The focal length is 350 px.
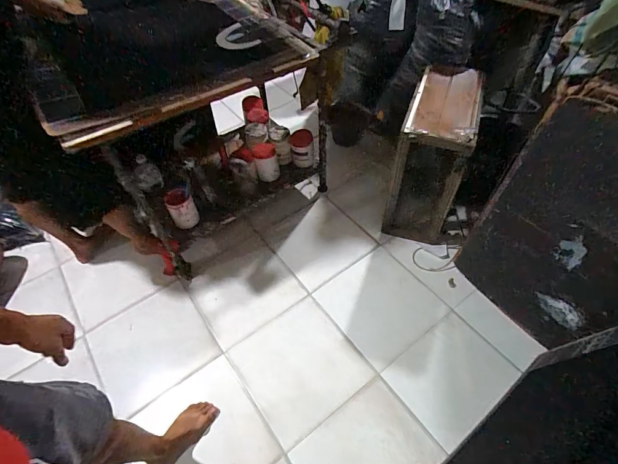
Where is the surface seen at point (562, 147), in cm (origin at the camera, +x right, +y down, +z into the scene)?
(72.9, -24.4, 99.5)

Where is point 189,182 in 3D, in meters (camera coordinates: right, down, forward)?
(-0.558, -0.232, 1.617)

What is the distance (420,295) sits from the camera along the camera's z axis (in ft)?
4.707

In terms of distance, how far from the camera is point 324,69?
54.85 inches

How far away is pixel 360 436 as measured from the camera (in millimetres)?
1116

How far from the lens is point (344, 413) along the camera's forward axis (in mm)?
1172

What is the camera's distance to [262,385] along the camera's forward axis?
1243 mm

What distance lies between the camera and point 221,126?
2322 millimetres

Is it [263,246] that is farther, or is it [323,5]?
[263,246]

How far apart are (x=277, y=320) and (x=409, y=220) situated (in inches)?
28.33

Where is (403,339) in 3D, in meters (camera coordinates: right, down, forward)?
(0.359, 0.408, 1.312)

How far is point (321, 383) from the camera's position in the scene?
4.082ft

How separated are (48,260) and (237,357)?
1.102 meters

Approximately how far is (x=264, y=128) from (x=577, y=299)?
4.546ft

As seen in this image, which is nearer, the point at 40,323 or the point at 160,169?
the point at 40,323

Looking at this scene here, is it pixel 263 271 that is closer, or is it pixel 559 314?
pixel 559 314

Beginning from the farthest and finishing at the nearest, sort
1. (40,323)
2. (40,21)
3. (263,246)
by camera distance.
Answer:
(263,246) > (40,21) > (40,323)

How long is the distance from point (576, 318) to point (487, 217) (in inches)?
17.15

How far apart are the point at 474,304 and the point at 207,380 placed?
1066 millimetres

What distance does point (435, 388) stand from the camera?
3.927 feet

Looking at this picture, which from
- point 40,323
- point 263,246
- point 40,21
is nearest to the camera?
point 40,323

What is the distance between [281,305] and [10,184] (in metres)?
1.176

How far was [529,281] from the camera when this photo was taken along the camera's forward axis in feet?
4.087
